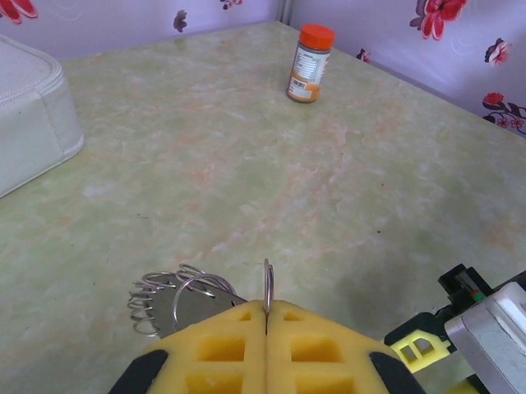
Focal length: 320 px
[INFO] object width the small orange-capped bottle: 2.0 inches
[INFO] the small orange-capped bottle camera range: 18.3 inches
